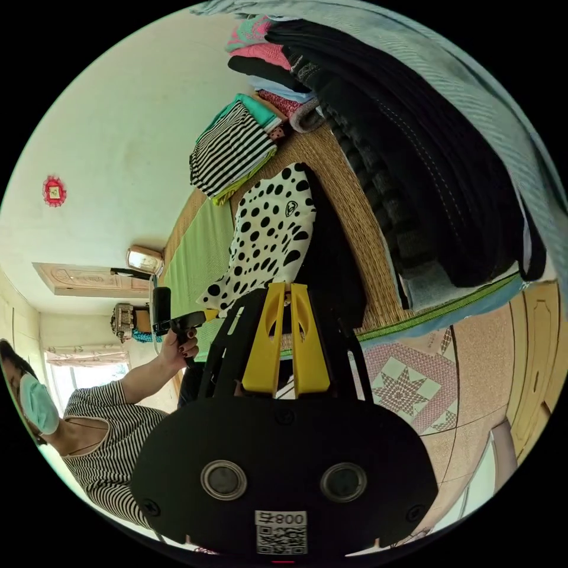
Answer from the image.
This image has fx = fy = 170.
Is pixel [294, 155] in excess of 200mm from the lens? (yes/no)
yes
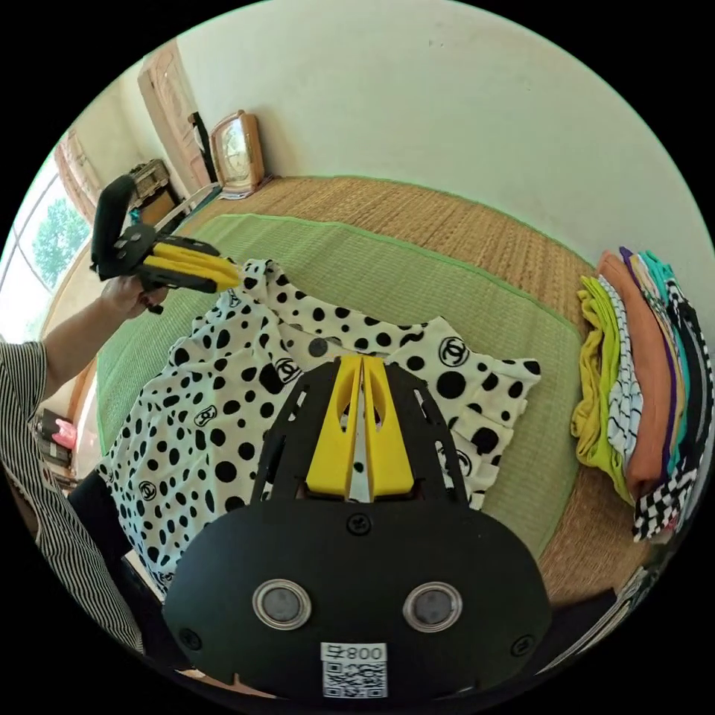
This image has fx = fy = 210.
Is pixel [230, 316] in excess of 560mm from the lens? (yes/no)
no
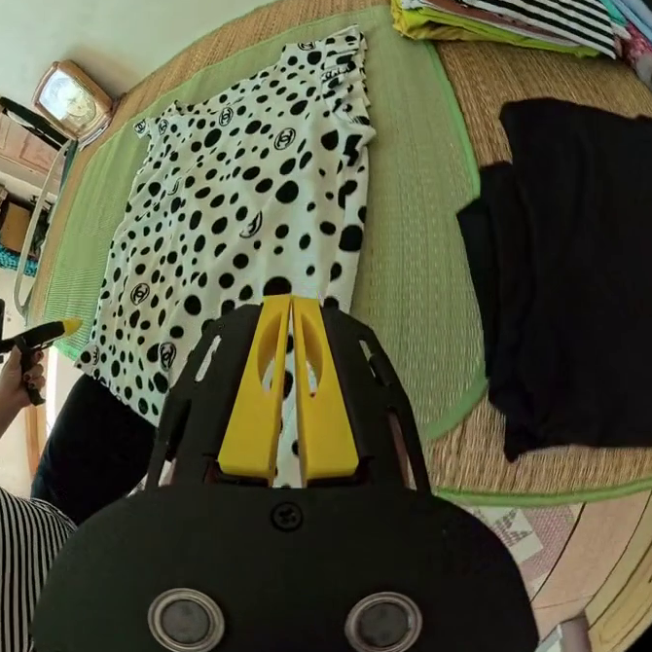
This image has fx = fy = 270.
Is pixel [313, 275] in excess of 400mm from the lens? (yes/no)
no
